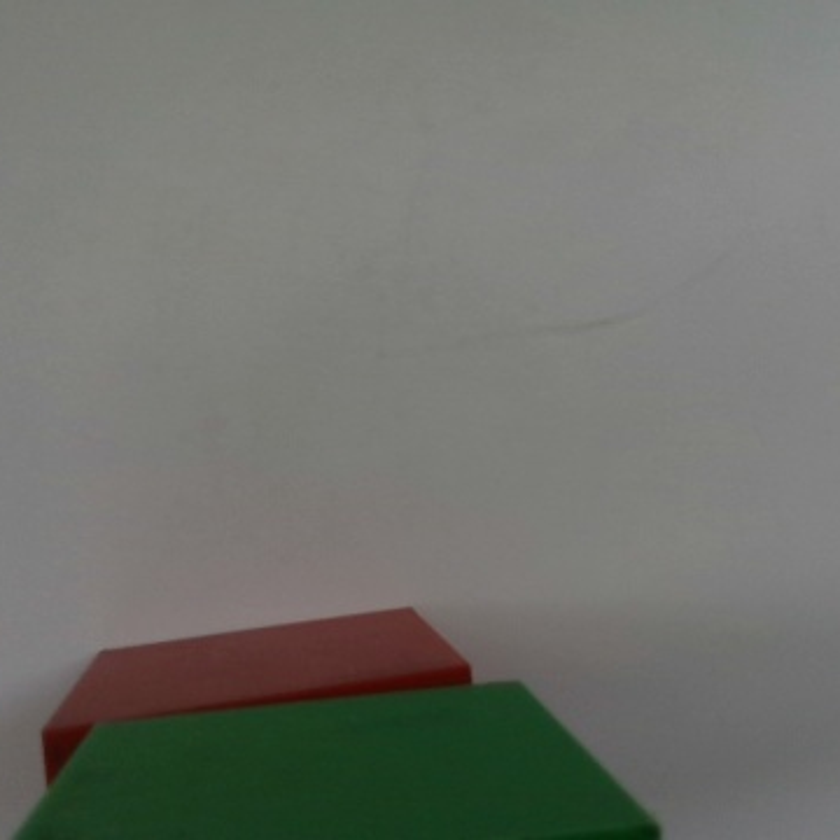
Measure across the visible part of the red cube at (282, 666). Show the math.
Physical span ≈ 5.4 cm
Edges: (48, 723), (434, 631)
Span in pixels = √((434 - 48)² + (723 - 631)²) = 397 px
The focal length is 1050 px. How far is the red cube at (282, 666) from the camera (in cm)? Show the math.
Distance from the camera = focal length × physical span / span in pixels = 1050 × 5.4 / 397 = 14.3 cm
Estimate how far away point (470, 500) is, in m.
0.171
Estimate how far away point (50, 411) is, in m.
0.162
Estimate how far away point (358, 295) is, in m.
0.164
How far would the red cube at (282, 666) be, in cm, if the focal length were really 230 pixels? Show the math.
Distance from the camera = focal length × physical span / span in pixels = 230 × 5.4 / 397 = 3.1 cm
